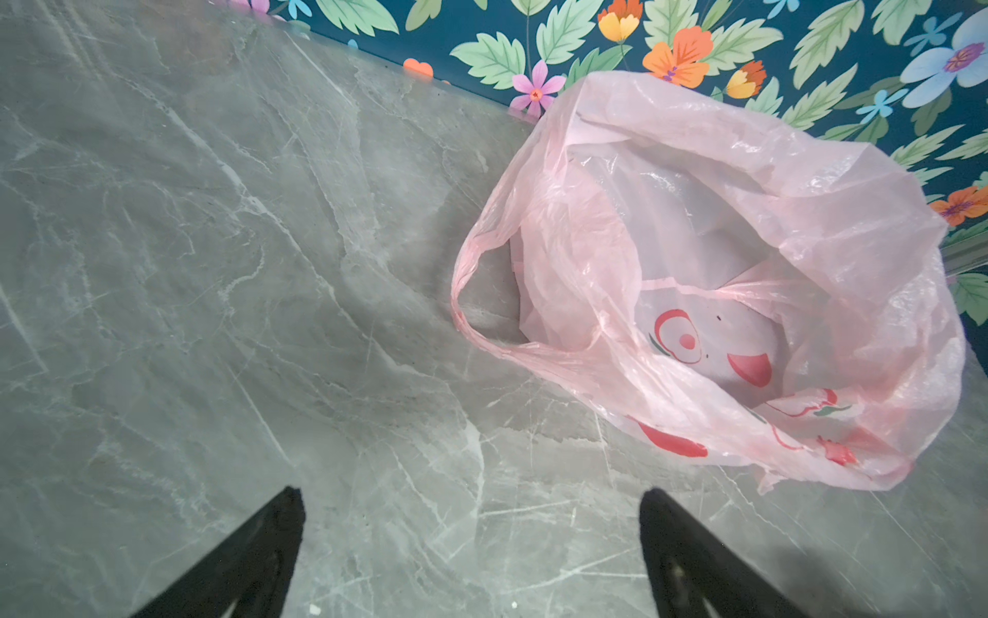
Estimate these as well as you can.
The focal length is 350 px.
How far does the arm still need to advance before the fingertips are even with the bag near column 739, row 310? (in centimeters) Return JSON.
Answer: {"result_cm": 26.2}
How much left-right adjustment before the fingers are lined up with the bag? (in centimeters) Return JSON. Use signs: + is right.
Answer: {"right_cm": 28.3}
